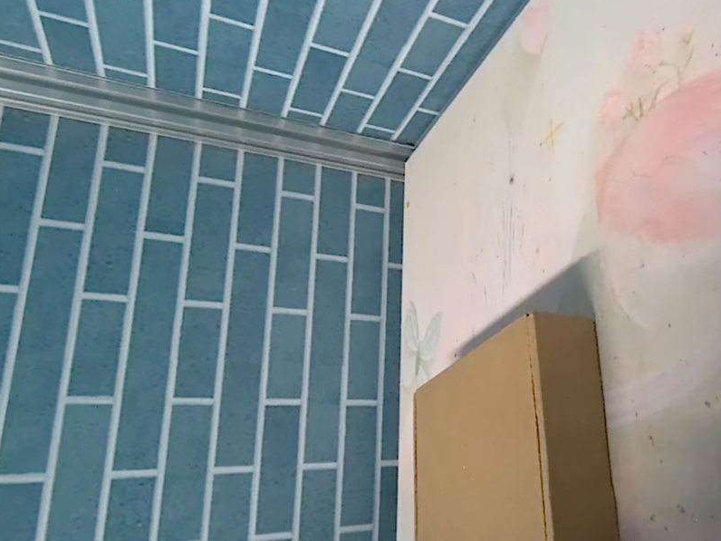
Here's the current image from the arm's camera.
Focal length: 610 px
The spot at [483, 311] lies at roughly 0.485 metres from the camera.
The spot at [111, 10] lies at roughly 0.618 metres from the camera.
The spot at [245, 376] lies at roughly 0.710 metres from the camera.
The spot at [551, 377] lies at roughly 0.308 metres from the camera.
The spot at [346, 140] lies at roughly 0.776 metres from the camera.
